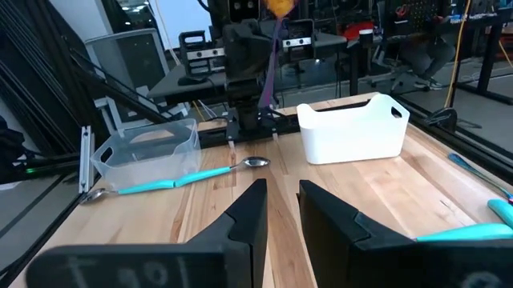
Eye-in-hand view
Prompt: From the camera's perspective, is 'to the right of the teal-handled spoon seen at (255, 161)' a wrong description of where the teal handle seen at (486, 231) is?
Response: no

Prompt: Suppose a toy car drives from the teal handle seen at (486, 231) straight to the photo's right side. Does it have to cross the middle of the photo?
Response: no

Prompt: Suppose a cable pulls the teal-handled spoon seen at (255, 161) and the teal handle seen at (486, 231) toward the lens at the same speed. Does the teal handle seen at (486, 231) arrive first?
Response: yes

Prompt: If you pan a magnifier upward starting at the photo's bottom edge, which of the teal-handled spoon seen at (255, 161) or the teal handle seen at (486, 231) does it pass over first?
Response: the teal handle

